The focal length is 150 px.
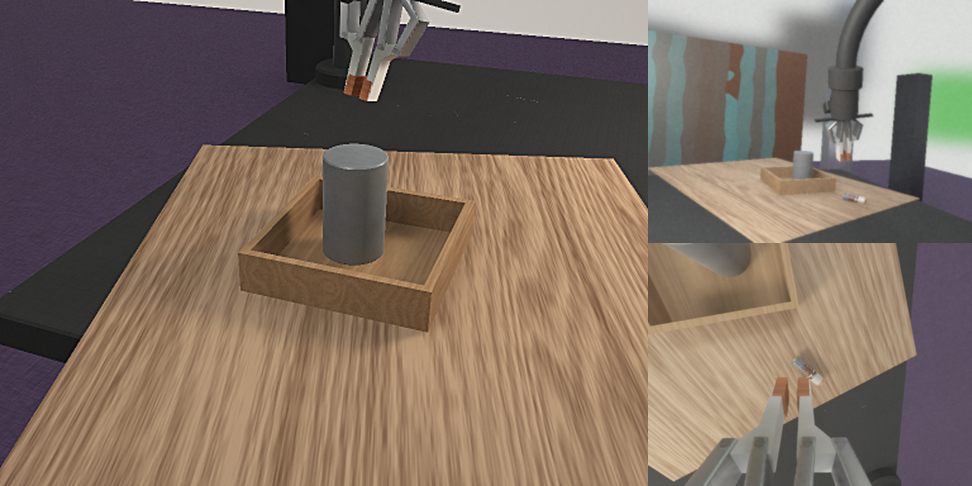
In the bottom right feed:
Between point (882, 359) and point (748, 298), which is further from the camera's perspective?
point (882, 359)

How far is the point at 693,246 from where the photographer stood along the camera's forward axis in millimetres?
81

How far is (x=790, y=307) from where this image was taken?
144mm

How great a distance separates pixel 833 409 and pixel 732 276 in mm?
221

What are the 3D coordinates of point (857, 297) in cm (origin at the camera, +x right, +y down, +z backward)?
(6.0, -8.4, -18.3)

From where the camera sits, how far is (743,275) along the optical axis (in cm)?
15.3

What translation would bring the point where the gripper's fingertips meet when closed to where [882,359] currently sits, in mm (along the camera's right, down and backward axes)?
(123, -26, -108)

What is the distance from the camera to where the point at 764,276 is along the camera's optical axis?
157mm

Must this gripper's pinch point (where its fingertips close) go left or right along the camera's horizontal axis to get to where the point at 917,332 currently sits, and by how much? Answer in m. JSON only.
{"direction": "right", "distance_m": 0.865}

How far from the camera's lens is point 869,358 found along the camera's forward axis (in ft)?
0.709

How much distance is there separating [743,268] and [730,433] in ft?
0.721

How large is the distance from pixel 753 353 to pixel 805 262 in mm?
122

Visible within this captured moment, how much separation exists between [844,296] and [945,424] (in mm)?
2174

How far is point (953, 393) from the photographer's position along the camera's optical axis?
57.51 inches

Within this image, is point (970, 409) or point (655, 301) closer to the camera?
point (655, 301)

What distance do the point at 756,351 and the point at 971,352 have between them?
1.907m

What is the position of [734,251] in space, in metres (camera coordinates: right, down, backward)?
(-0.057, -0.086, -0.110)

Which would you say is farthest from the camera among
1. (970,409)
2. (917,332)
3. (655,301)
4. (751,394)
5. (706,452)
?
(970,409)

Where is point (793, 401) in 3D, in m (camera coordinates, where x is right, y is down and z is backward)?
(-0.026, 0.055, -0.220)

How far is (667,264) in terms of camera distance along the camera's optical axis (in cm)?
14.0

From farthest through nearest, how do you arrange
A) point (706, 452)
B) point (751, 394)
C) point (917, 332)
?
point (917, 332) > point (706, 452) > point (751, 394)

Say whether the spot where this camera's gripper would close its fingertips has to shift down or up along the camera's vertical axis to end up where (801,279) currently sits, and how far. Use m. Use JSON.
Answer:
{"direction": "up", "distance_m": 0.115}

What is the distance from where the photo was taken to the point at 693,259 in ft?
0.326

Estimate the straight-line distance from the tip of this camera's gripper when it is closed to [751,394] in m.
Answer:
0.117

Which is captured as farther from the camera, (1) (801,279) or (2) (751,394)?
(2) (751,394)

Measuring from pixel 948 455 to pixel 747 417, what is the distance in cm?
267.5

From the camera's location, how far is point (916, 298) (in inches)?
41.56
